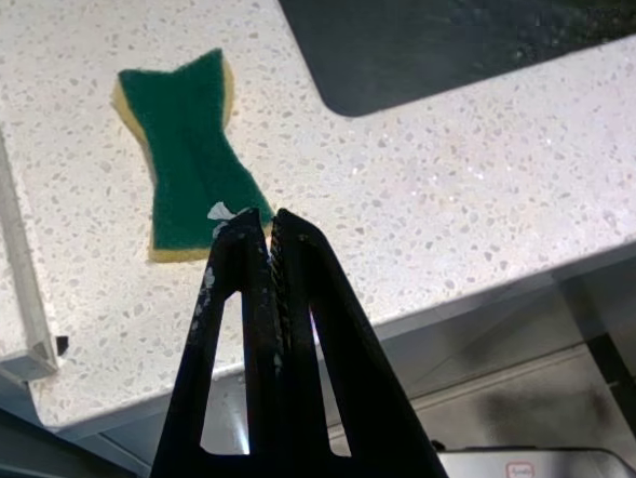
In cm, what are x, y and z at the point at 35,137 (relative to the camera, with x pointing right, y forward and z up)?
(-13.9, 32.9, 5.0)

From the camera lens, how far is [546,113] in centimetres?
36.0

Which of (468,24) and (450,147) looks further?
(468,24)

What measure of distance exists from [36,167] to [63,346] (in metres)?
0.091

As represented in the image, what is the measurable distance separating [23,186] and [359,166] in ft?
0.524

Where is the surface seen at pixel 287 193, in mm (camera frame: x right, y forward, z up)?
(-16, 330, 21)

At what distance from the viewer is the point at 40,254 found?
307mm

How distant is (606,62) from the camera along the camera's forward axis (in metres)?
0.374

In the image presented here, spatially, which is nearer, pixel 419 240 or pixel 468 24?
pixel 419 240

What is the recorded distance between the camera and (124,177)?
1.069ft

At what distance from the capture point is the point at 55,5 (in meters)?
0.360

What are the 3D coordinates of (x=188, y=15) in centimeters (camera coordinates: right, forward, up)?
(-6.9, 36.4, 11.6)

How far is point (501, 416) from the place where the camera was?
3.603 ft

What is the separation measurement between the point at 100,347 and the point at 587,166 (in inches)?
9.39

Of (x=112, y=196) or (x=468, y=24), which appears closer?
(x=112, y=196)

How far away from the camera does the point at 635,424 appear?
3.589ft

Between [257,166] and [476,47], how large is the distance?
0.387m

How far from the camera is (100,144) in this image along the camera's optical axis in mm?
331

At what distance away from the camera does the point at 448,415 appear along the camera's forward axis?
3.577ft

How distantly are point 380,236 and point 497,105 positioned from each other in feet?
0.297

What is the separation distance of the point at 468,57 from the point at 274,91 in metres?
0.347
